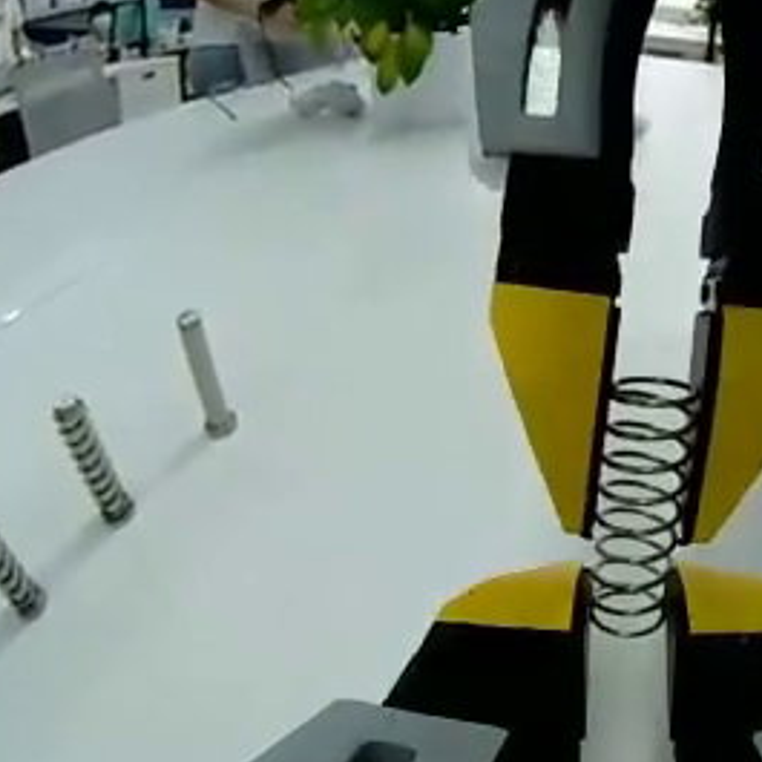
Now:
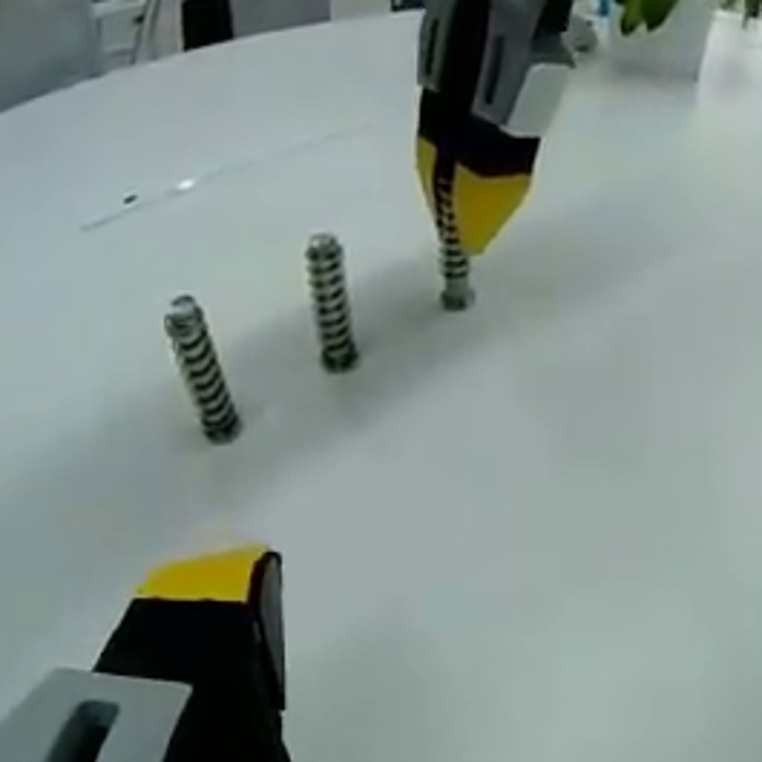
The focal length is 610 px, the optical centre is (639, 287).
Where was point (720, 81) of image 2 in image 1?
hidden
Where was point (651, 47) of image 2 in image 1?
[416, 100]
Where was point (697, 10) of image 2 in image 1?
[453, 53]
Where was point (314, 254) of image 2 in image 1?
[61, 415]
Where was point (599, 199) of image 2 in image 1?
[358, 279]
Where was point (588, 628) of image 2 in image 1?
hidden
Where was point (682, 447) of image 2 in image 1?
[456, 542]
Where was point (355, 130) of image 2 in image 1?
[125, 250]
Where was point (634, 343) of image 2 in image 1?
[396, 436]
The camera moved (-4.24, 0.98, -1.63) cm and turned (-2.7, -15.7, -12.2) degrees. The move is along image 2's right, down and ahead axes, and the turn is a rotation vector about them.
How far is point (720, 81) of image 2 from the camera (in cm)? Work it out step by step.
Match in image 1: hidden, so can't triangulate
Estimated depth ≈ 82.9 cm
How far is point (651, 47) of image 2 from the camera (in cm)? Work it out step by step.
Match in image 1: (416, 100)
Lens distortion: too large to triangulate
Estimated depth ≈ 76.6 cm
